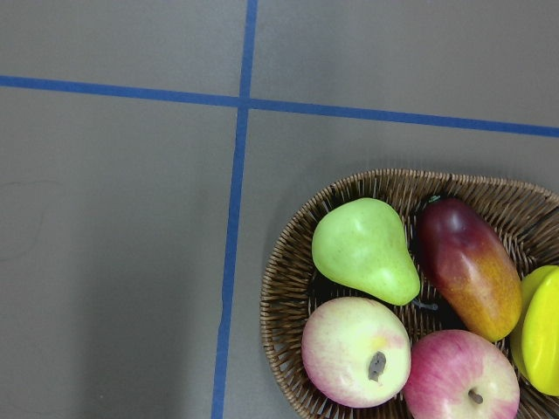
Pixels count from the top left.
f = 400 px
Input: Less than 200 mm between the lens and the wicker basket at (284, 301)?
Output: No
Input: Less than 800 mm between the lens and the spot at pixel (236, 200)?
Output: Yes
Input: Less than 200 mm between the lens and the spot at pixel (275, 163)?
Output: No
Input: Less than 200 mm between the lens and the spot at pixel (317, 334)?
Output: No
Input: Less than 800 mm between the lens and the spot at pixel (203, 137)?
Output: Yes
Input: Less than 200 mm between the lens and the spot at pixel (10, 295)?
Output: No
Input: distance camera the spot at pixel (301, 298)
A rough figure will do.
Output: About 348 mm
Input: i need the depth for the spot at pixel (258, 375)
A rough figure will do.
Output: About 352 mm
